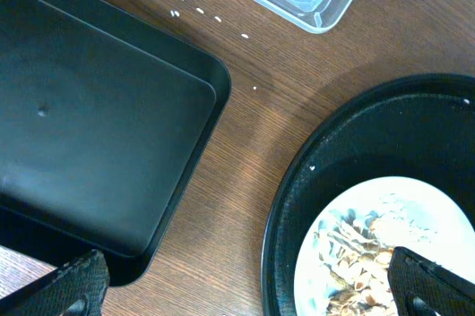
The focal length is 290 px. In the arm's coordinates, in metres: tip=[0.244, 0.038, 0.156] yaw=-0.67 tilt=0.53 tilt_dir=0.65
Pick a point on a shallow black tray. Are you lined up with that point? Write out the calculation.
Shallow black tray: pixel (438, 129)
Going straight down, the gripper lands at: (221, 210)
Gap right in the image ≈ 0.218 m
Gap up in the image ≈ 0.081 m
Image right, in the arm's axes = (cos(yaw), sin(yaw)) = (cos(-0.67), sin(-0.67)) = (0.784, -0.621)
Image up, in the arm's axes = (-sin(yaw), cos(yaw)) = (0.621, 0.784)
Move = gap right * image right + gap up * image up = 0.218 * (0.784, -0.621) + 0.081 * (0.621, 0.784) = (0.221, -0.072) m
Target = tip + move = (0.244, 0.038) + (0.221, -0.072) = (0.465, -0.034) m
Distance to move = sqrt(0.221^2 + (-0.072)^2) = 0.232 m
Lined up (within 0.02 m)? 0.232 >= 0.02, so no
